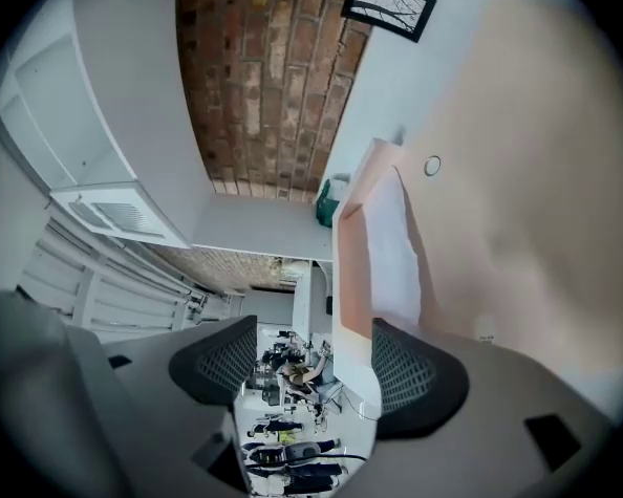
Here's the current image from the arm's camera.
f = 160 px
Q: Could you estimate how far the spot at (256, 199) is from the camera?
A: 59.3cm.
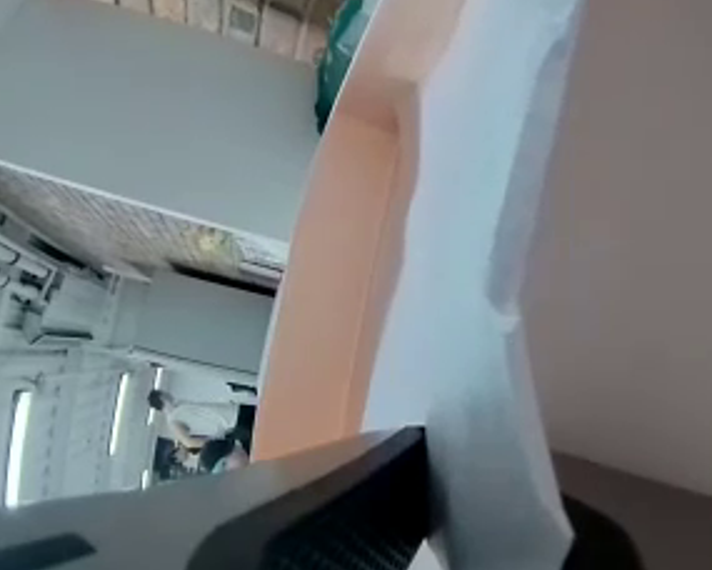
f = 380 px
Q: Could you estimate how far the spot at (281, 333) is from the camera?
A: 19.7cm.
